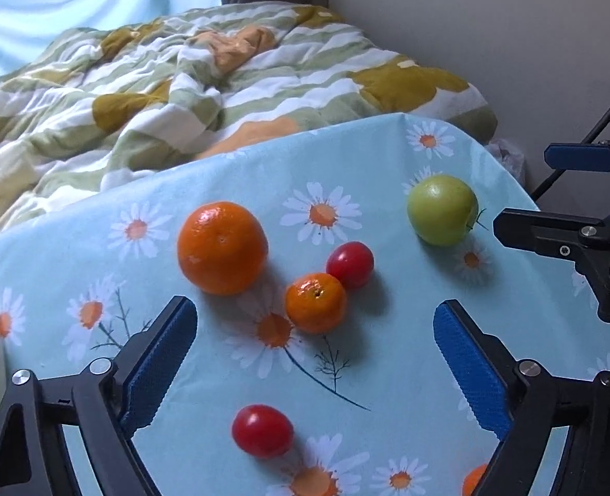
What depth does the camera see the daisy-print tablecloth located at x=195, y=440 at, in cm? Leave out the unit.
15.7
Distance from camera: which is greater, the point at x=503, y=220 or the point at x=366, y=278?
point at x=366, y=278
What is the depth value of the point at x=391, y=147, in cm? Leave out the unit.
29.2
depth from camera for the point at x=88, y=34
I need it in cm. Leave out the unit.
71.5
Is the point at x=516, y=98 nearer than 25 centimeters to the camera or not? (Y/N)
N
Would you say the point at x=145, y=316 lies more than 40 centimeters from where the camera is? (Y/N)
N
what depth is the point at x=440, y=45 at
I need it in cm. Leave out the unit.
72.9
